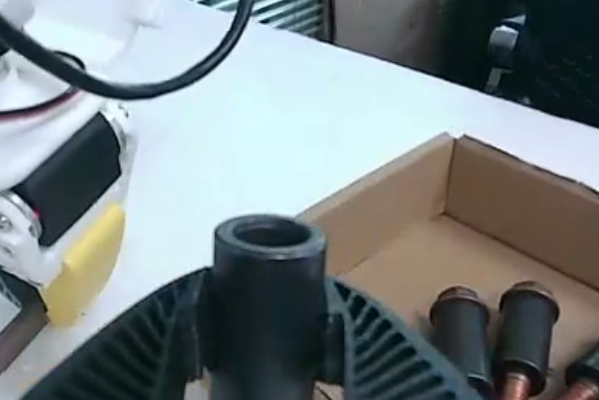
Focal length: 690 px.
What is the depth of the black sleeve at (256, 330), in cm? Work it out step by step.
Physical size ~ 2.2 cm
Edge pixels: (202, 327), (327, 335)
Size in the image = sqrt((327 - 202)**2 + (335 - 327)**2) = 125 px
Distance = focal length * physical size / size in the image = 690 * 2.2 / 125 = 12.1 cm
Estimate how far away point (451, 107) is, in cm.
41.0
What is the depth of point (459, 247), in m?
0.29
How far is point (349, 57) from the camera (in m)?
0.46
